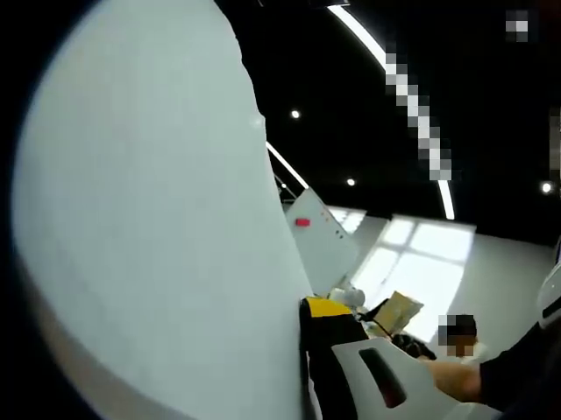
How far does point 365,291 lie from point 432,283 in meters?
1.084

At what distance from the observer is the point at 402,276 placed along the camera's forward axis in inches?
88.57

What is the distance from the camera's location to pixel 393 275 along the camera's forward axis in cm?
240.0

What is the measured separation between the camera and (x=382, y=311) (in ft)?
4.592

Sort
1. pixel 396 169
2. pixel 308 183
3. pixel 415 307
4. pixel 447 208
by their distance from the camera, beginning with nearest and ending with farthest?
pixel 415 307 < pixel 447 208 < pixel 396 169 < pixel 308 183

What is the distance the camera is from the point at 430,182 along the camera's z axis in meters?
2.258

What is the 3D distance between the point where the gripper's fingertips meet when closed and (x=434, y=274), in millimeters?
2684

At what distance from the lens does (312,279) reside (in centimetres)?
144.2

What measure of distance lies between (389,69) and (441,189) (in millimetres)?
1538

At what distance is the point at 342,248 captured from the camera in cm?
156.6

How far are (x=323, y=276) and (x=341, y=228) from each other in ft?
1.422

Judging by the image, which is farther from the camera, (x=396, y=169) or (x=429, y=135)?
(x=396, y=169)

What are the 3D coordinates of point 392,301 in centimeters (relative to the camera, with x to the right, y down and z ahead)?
(89.8, 85.0, 140.7)

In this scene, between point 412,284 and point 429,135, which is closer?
point 429,135

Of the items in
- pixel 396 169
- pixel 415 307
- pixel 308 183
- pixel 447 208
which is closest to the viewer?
pixel 415 307

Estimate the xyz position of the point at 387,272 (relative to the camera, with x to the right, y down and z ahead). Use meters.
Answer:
(1.412, 0.964, 2.514)

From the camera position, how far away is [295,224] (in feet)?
4.284

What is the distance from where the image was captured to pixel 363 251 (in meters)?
3.141

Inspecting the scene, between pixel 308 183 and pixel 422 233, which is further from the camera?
pixel 308 183

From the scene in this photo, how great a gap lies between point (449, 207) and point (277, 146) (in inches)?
140.01

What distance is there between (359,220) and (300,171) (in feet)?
5.889

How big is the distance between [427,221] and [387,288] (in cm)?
128.2

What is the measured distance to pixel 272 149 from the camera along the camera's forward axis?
13.396 ft

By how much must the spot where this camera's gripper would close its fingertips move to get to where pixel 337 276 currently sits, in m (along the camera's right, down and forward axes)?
(0.374, 0.545, 1.454)

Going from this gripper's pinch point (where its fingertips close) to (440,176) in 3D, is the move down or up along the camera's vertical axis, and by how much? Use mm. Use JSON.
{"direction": "up", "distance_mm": 459}

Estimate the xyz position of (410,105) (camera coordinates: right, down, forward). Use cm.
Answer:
(112.7, -103.6, 134.1)
